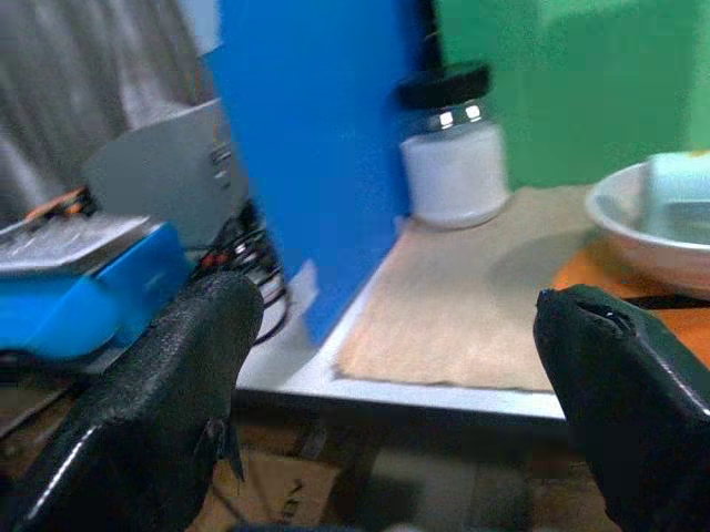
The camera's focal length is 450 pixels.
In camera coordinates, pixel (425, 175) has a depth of 18.4 in.
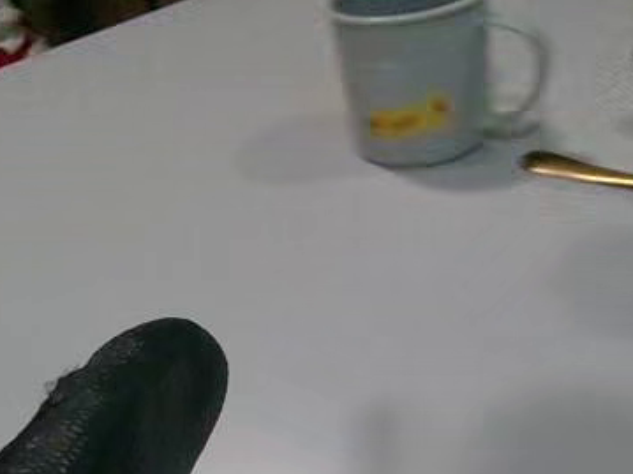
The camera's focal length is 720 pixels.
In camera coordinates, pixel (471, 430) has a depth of 8.8 in.
